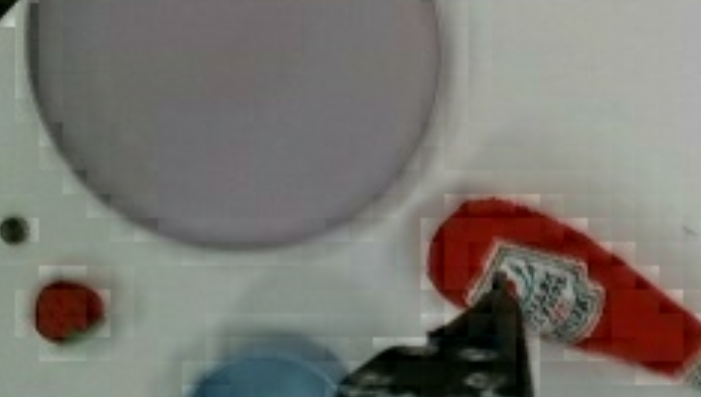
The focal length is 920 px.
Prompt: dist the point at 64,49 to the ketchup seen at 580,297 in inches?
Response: roughly 13 inches

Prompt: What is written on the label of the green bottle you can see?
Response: The bottle in view is red, not green, and its label is too blurry to read reliably.

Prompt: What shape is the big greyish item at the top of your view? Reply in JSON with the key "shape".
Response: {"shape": "round"}

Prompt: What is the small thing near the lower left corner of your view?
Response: It is a small, roundish red object with a bit of green at its lower edge.

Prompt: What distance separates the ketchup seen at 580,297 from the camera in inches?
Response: Maybe 21 inches.

